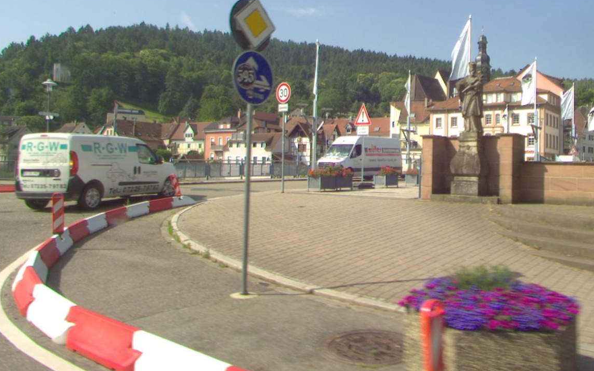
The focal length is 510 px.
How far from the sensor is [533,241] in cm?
799

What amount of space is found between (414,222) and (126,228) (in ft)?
18.4

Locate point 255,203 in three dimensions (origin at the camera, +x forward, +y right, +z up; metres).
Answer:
(13.11, -0.99, -0.43)

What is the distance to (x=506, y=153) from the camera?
1138 cm

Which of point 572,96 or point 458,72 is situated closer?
point 458,72

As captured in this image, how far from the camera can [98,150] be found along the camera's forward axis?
13565 millimetres

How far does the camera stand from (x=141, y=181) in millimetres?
15055

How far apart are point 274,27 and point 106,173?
9.16 m

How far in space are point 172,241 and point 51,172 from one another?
531 centimetres

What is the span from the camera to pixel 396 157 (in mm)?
32052

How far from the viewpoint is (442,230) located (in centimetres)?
916

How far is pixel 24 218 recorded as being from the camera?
1193 cm

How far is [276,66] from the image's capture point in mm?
5812

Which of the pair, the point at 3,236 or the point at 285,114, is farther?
the point at 285,114

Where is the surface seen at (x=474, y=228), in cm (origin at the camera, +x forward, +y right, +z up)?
(930, 336, -80)

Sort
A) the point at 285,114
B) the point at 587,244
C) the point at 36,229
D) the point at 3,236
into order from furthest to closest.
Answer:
the point at 285,114 > the point at 36,229 > the point at 3,236 > the point at 587,244

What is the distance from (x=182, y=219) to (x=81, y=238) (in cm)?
235

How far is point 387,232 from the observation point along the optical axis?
9.04 meters

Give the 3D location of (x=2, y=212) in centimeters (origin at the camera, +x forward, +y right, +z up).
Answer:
(1282, -661, -55)

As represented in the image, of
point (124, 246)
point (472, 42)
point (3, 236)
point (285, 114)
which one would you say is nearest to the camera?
point (124, 246)

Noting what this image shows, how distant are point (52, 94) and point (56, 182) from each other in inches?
524

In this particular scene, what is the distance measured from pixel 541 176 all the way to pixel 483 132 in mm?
1757
